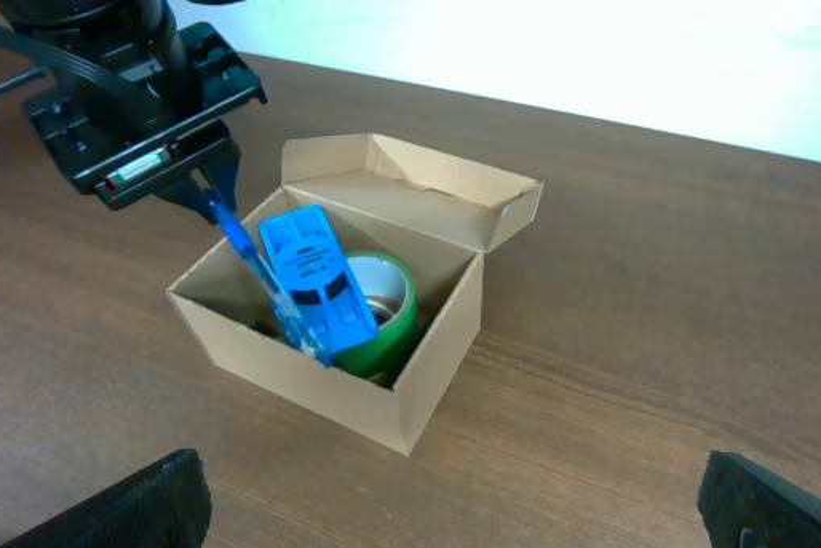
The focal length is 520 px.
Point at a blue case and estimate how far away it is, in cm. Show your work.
Position in the image: (297, 237)
Edges: (289, 293), (347, 266)
Size in the image = sqrt((347 - 289)**2 + (293 - 266)**2) = 64 px
True size ~ 4.6 cm
Depth = focal length * true size / size in the image = 520 * 4.6 / 64 = 37.4 cm
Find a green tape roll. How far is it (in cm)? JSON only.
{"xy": [379, 357], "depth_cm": 39.1}
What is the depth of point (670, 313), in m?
0.49
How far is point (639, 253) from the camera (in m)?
0.54
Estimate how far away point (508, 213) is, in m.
0.42
